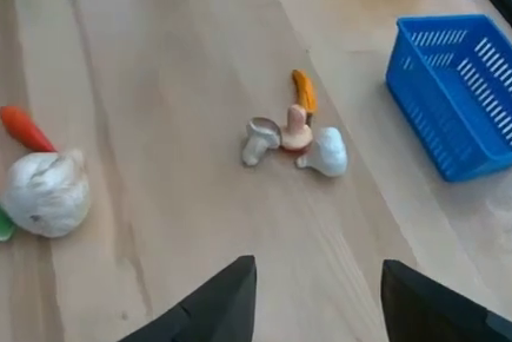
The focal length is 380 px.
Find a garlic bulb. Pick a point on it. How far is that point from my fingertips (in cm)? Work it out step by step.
Where the fingertips would meet: pixel (323, 272), depth ≈ 10.9 cm
Garlic bulb: pixel (45, 201), depth ≈ 20.3 cm
Ahead = object depth - fingertip depth = 20.3 - 10.9 = 9.4 cm
Right of the fingertips ≈ -14.0 cm
Down from the fingertips ≈ -2.2 cm
Straight-line distance = √(ahead² + right² + down²) = √(9.4² + (-14.0)² + (-2.2)²) = 17.0 cm
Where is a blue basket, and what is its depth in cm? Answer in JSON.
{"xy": [487, 117], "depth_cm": 37.7}
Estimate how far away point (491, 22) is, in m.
0.361
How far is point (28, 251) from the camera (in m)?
0.225
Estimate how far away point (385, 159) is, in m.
0.325
